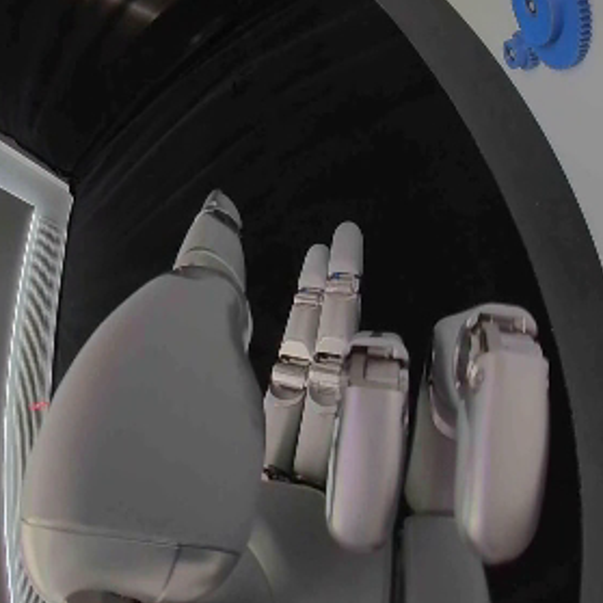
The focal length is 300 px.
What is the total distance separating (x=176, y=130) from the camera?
90.7 cm

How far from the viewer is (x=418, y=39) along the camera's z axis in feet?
0.998

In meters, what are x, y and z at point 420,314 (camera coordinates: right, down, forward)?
(0.218, 0.018, 0.520)

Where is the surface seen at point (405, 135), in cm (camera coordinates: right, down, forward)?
(23.5, -28.5, 59.1)

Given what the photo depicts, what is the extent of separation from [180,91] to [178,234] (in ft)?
1.694

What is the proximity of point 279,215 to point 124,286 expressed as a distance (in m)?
0.594

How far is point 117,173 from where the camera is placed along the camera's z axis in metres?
1.024

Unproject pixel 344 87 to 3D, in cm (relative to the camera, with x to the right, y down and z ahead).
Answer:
(12.5, -42.7, 67.1)

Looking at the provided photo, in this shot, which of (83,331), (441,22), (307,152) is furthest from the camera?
(83,331)

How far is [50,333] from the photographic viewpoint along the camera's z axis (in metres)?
1.024

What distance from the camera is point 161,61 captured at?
3.052 ft

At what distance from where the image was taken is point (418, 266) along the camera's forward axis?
0.538 metres

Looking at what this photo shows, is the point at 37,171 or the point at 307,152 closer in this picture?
the point at 307,152

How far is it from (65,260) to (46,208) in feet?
0.885

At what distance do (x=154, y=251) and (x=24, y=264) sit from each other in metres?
0.829

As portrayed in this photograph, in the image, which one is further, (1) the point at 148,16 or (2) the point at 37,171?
(2) the point at 37,171

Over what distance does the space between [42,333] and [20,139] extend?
845 millimetres

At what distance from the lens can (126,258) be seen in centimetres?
89.2

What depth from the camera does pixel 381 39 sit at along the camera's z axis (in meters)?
0.652

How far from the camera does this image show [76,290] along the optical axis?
1.013m

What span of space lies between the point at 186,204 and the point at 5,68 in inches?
42.24

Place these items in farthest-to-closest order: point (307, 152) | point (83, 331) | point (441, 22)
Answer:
point (83, 331)
point (307, 152)
point (441, 22)
